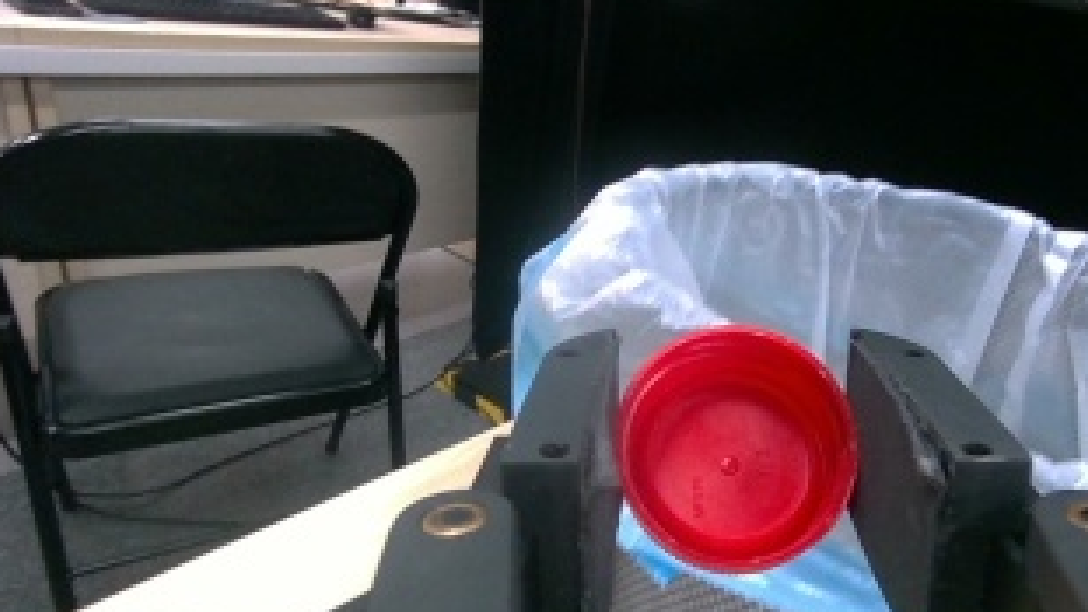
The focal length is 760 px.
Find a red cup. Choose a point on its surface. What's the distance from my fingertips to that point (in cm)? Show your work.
Where the fingertips would meet: at (730, 389), depth ≈ 11.2 cm
Red cup: at (732, 449), depth ≈ 9.9 cm
Forward = object depth − fingertip depth = 9.9 − 11.2 = -1.3 cm
Right of the fingertips ≈ -0.1 cm
Down from the fingertips ≈ 0.7 cm
Straight-line distance = √(forward² + right² + down²) = √((-1.3)² + (-0.1)² + 0.7²) = 1.5 cm
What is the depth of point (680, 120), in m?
1.564
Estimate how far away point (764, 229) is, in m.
0.340
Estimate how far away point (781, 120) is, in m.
1.433
